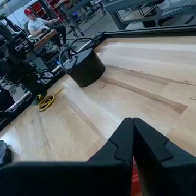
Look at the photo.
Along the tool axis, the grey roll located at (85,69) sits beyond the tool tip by 395mm.
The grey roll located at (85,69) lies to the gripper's left.
